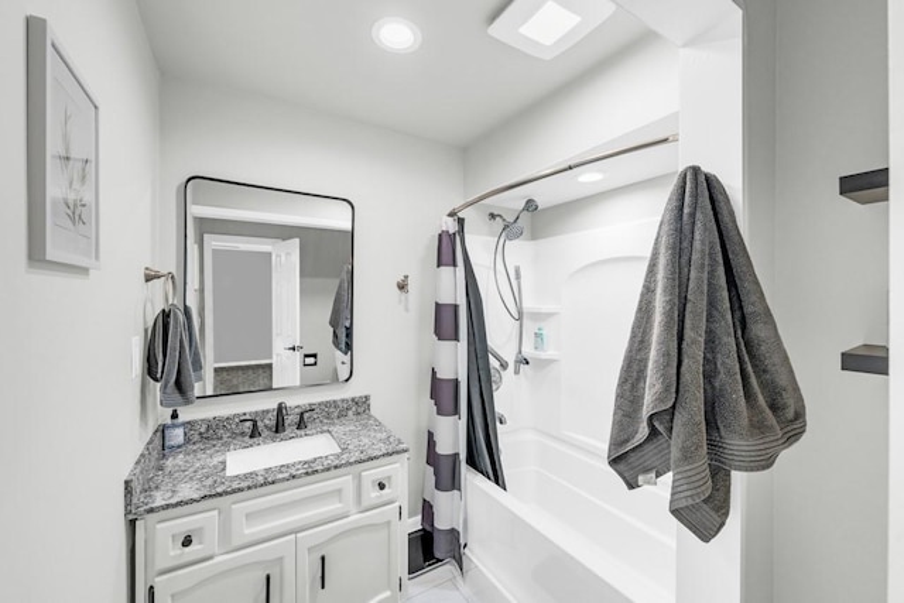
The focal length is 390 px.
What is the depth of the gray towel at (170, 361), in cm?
144.5
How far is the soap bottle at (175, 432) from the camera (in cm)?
169.1
